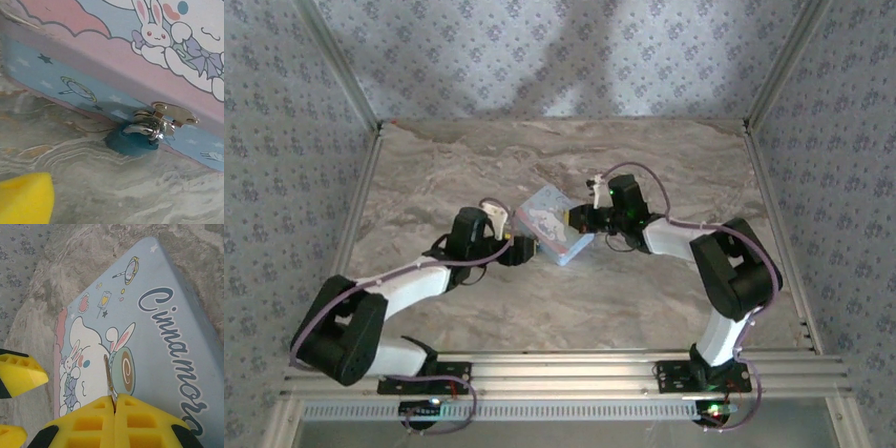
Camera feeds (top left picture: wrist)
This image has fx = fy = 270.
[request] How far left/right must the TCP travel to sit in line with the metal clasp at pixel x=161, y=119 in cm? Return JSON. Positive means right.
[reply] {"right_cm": 0.8}
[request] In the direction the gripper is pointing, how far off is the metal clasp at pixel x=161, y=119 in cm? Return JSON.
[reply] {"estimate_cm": 3.8}
